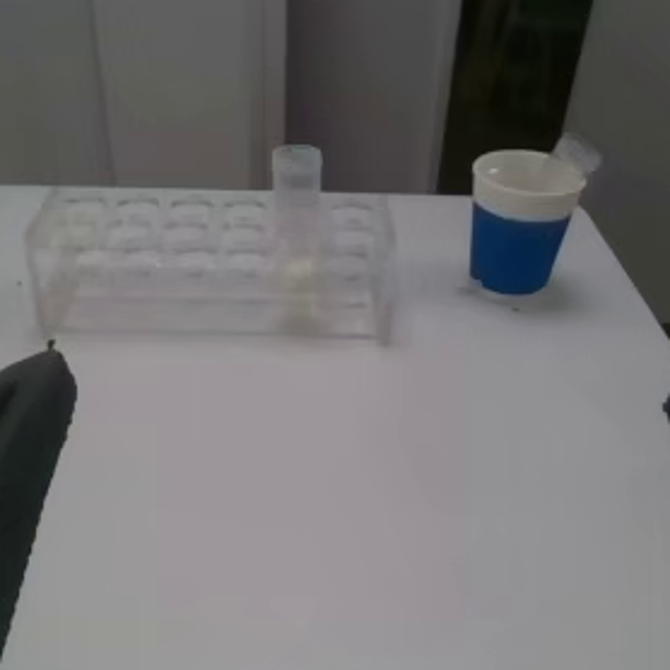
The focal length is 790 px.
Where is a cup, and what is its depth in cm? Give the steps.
Location: (529, 184)
Opposite edges: (525, 293), (529, 151)
Size in pixels = sqrt((529 - 525)^2 + (293 - 151)^2) = 142 px
Physical size ≈ 10.3 cm
Distance = focal length * physical size / size in pixels = 790 * 10.3 / 142 = 57.3 cm
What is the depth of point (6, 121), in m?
1.395
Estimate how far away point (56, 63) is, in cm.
132.9
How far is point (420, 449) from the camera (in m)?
0.452
